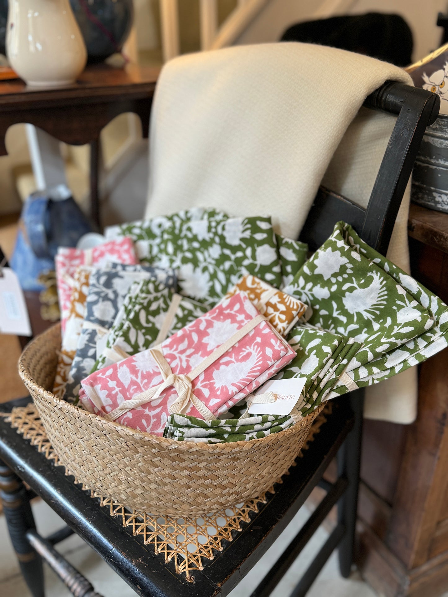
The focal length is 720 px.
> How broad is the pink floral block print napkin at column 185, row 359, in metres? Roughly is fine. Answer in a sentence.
The estimated width of the pink floral block print napkin at column 185, row 359 is 0.11 m.
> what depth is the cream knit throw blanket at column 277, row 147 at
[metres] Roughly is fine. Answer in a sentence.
The cream knit throw blanket at column 277, row 147 sits 0.98 m from the camera.
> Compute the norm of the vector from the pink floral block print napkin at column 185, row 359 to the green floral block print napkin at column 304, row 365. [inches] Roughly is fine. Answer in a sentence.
The actual distance between the pink floral block print napkin at column 185, row 359 and the green floral block print napkin at column 304, row 365 is close to 6 in.
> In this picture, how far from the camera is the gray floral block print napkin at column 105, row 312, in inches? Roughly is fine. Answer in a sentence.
The gray floral block print napkin at column 105, row 312 lies at roughly 39 in from the camera.
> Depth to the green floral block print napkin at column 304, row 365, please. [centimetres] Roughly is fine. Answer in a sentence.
Looking through the camera, the green floral block print napkin at column 304, row 365 is about 85 cm away.
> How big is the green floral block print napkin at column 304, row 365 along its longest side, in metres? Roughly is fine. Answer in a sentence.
The true length of the green floral block print napkin at column 304, row 365, not its pixel size, is 0.24 m.
